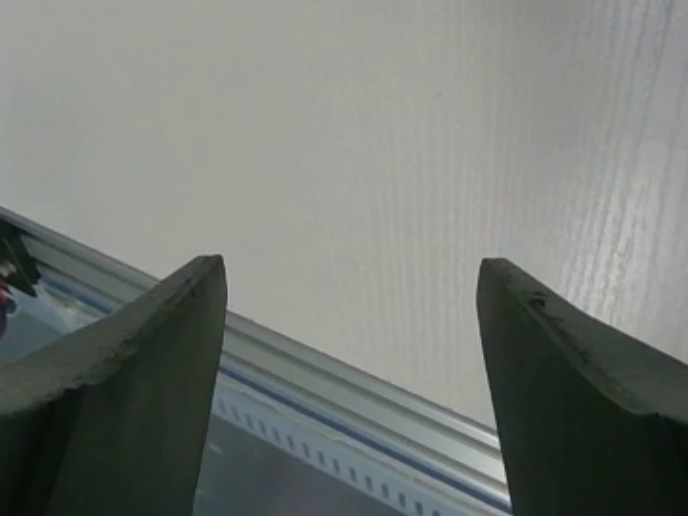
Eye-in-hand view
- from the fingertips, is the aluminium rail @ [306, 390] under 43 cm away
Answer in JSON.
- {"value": true}
